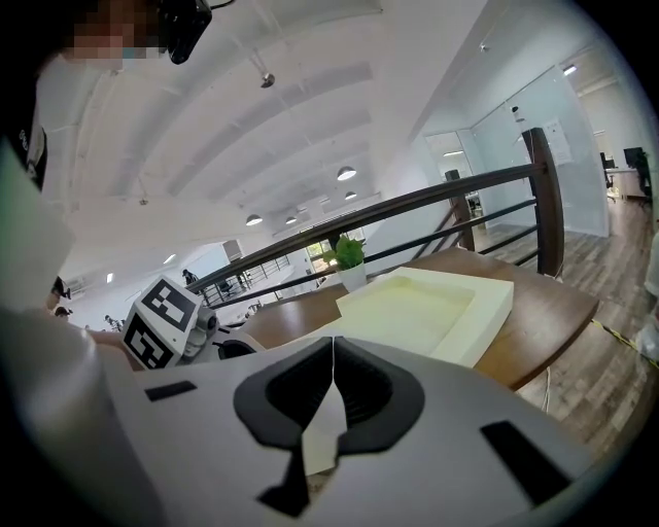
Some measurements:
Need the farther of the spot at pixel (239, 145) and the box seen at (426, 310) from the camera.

The spot at pixel (239, 145)

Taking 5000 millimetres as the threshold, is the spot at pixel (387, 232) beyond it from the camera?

No

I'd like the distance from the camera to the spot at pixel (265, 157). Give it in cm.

331.1 centimetres

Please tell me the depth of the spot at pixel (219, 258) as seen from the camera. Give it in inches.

207.9 inches

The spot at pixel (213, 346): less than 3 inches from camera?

No

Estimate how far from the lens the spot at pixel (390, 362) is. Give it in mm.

66 millimetres

